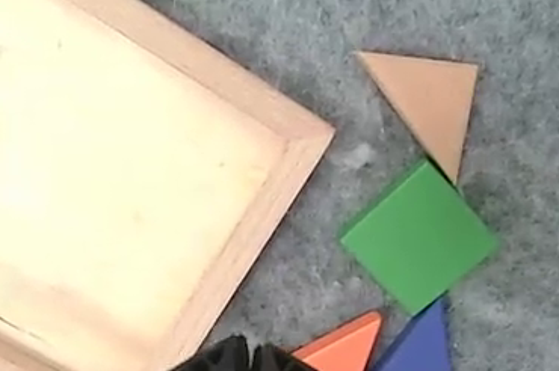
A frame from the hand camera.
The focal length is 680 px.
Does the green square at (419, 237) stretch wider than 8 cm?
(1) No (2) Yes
1
